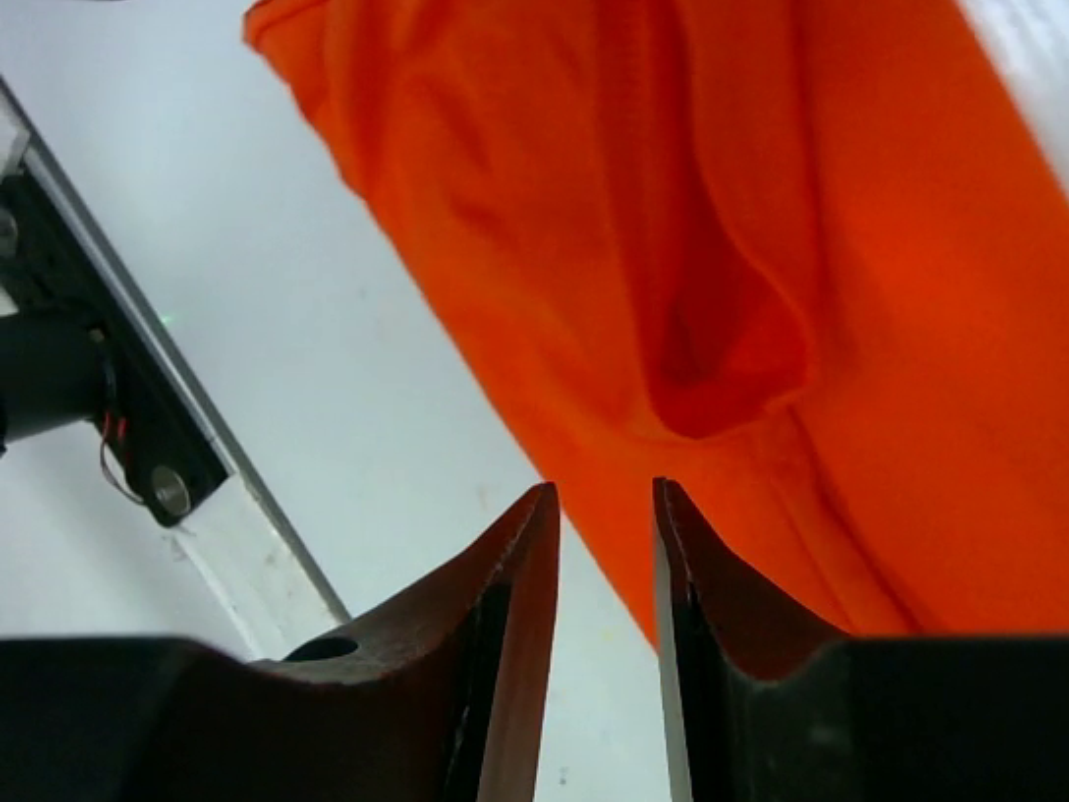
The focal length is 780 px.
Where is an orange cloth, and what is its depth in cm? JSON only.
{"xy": [710, 181], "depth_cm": 22.1}
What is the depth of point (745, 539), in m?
0.268
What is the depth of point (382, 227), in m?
0.292
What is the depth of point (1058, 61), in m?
0.193
